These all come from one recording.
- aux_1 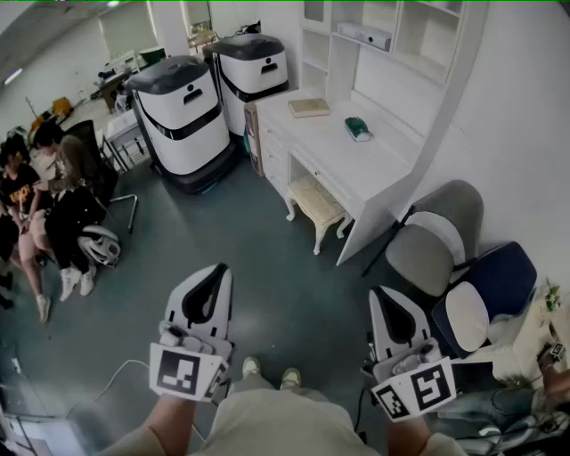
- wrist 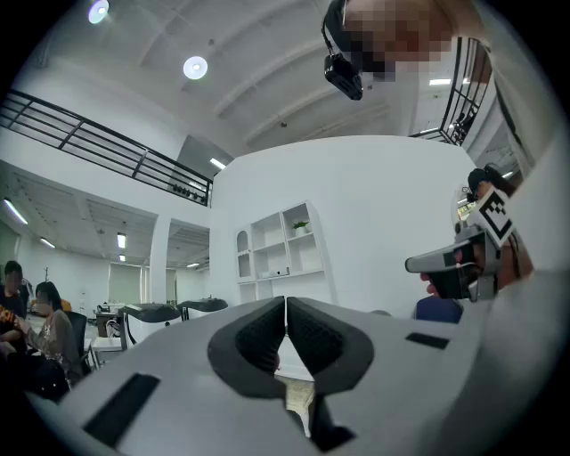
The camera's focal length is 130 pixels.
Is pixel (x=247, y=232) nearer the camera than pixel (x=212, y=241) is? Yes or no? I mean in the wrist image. yes
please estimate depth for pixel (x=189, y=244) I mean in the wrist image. Pixel (x=189, y=244) sits about 3.89 m away.
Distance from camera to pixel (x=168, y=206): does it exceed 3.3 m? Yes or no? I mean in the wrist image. no
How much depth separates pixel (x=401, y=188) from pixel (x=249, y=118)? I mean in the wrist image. About 2.97 m.
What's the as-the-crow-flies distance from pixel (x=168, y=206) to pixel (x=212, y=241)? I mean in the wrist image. About 1.03 m apart.
